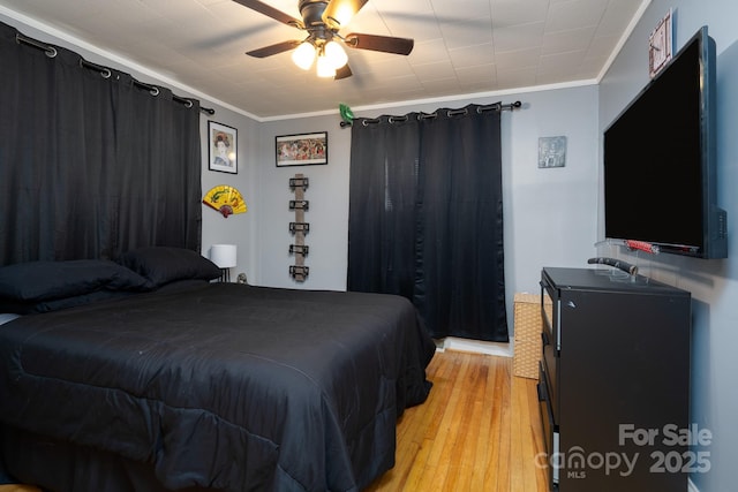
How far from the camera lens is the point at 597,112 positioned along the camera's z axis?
312cm

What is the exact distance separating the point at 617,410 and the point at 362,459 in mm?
1044

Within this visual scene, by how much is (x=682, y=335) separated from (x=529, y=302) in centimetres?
161

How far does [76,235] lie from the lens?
2486mm

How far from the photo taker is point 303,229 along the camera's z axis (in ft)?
13.7

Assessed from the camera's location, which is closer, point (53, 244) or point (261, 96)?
point (53, 244)

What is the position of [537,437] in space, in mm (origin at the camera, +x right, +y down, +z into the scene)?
(960, 1088, 2070)

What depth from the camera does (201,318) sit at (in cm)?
184

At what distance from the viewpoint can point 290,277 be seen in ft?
14.0

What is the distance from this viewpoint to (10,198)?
217cm

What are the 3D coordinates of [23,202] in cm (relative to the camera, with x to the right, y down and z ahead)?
(-210, -27, 222)

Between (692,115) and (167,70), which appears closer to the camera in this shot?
(692,115)

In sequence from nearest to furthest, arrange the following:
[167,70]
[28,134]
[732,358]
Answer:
[732,358] → [28,134] → [167,70]

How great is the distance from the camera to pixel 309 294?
2549 mm

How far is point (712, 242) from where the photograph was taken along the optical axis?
1.22m

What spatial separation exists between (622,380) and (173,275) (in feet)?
8.94

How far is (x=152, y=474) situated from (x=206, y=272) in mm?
1790

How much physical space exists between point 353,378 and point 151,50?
2.78 meters

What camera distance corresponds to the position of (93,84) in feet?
8.44

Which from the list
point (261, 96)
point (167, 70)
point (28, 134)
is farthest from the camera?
point (261, 96)

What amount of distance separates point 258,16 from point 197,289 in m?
1.89

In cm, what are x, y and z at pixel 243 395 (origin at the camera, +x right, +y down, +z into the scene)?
(-41, 49, 119)

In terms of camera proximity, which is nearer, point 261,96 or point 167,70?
point 167,70
